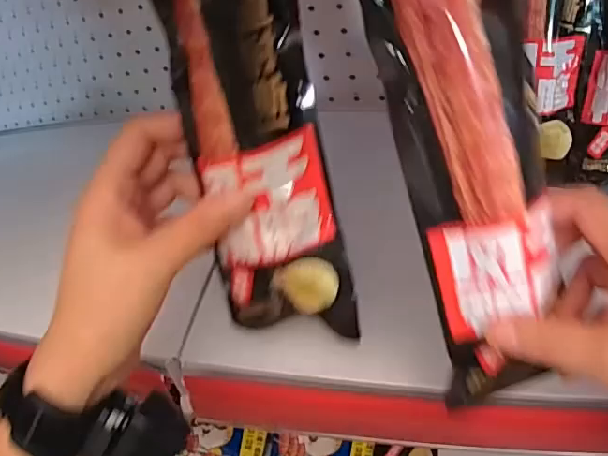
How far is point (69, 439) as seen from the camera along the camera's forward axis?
25.0 centimetres

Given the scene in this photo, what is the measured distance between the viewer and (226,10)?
22.8 centimetres

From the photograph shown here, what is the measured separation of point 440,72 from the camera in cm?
18.6

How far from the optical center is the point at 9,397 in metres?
0.24

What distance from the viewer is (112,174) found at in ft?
0.83

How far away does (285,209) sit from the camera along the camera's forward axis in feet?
0.88

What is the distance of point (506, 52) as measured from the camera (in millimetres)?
182

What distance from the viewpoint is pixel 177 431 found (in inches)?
10.93
